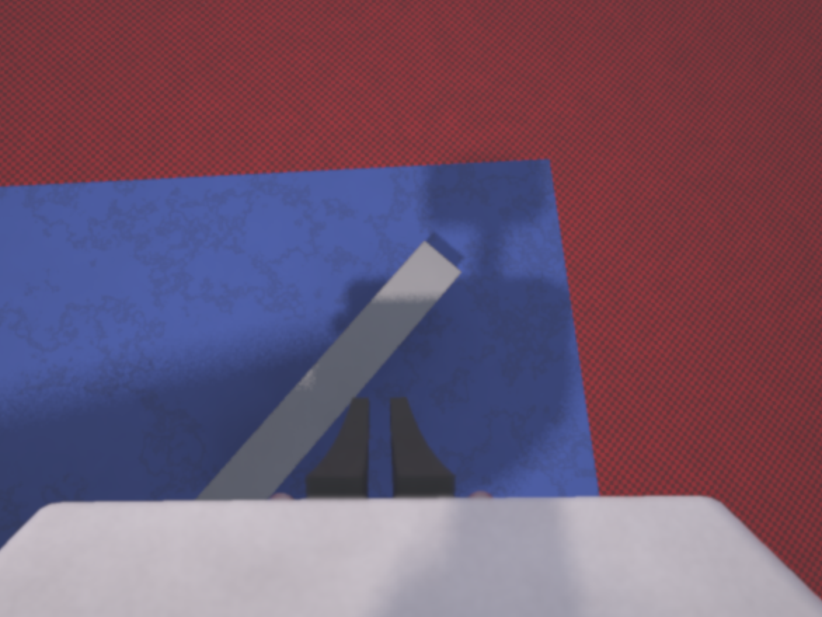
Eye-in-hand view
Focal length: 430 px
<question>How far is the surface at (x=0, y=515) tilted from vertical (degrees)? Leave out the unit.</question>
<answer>90</answer>
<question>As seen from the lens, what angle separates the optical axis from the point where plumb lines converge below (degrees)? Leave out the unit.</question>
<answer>10</answer>
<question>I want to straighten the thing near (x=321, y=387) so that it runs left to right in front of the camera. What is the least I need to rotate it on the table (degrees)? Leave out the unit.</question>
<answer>50</answer>
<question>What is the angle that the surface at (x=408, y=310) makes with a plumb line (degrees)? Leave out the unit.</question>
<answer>90</answer>
